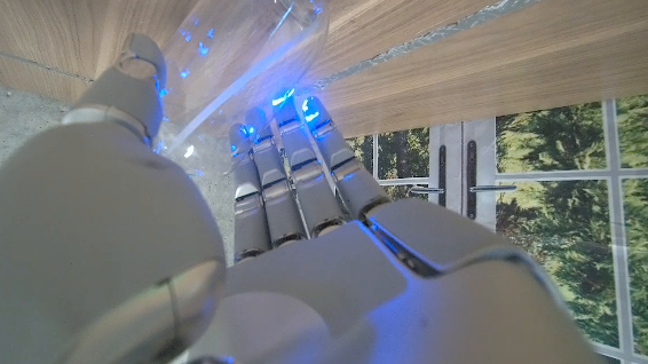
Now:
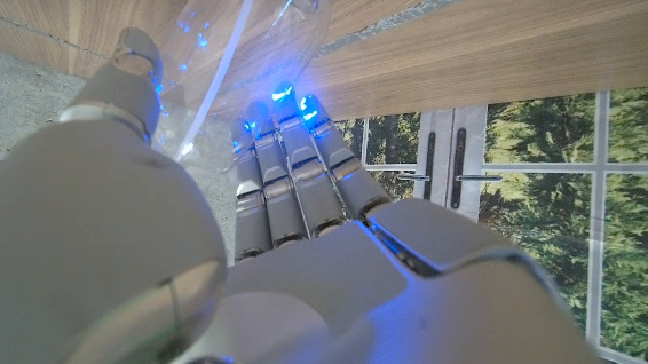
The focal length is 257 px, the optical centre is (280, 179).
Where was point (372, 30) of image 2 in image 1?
[383, 57]
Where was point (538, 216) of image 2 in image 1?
[557, 224]
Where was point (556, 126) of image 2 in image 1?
[566, 135]
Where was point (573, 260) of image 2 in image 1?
[597, 266]
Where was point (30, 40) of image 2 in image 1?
[58, 81]
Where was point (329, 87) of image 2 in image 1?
[340, 108]
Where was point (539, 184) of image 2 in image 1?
[555, 192]
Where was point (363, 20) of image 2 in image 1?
[375, 49]
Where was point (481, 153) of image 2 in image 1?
[493, 164]
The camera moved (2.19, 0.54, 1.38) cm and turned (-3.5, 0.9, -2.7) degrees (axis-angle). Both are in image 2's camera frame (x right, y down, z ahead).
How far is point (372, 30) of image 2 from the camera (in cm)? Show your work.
Same point in image 1: (383, 57)
Lens distortion: small, but non-square pixels can throw off triangulation
Estimated depth: about 27.4 cm
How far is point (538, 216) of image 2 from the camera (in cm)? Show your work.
Same point in image 1: (557, 224)
Lens distortion: small
Corrected for the turn = (557, 224) rotated by (3.5, -0.9, 2.7) degrees = (544, 220)
Parallax in x = 544 - 538 = 6 px, too small to triangulate
Estimated depth: about 34.3 cm
